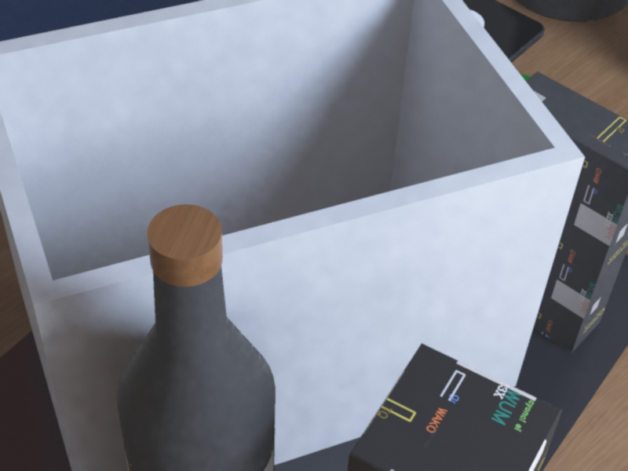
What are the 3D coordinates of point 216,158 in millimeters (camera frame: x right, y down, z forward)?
(-68, -53, 771)

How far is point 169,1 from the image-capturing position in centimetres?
211.5

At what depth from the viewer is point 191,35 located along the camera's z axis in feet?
2.25

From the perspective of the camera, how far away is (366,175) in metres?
0.84

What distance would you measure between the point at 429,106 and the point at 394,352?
17.9 centimetres

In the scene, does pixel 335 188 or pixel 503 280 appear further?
pixel 335 188

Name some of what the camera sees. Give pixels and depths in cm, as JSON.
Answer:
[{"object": "bottle", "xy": [195, 363], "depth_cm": 48.7}]

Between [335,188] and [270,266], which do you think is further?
[335,188]

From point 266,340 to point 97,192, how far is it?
0.660 feet

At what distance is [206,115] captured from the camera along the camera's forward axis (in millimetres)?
738

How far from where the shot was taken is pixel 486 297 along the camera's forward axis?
26.37 inches

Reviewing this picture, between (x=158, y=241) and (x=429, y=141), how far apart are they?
36.2cm

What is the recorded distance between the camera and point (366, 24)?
2.406 feet

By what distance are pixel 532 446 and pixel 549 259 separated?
0.20 m

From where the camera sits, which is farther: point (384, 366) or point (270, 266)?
point (384, 366)

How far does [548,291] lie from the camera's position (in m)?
0.77

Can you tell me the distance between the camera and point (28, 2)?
2097 mm

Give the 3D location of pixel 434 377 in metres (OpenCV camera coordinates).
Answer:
(0.055, 0.064, 0.505)
